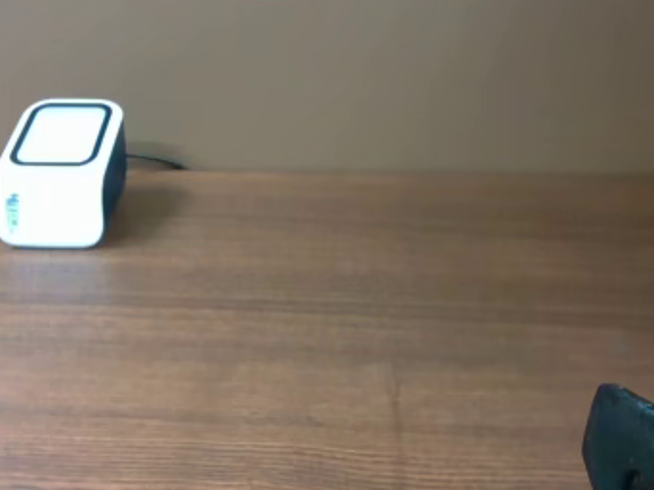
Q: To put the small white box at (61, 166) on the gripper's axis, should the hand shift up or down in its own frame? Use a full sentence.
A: To aim directly at the small white box at (61, 166), the end effector must shift, in its own frame, down.
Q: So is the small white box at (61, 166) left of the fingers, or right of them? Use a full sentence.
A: To center on the small white box, the arm must translate left.
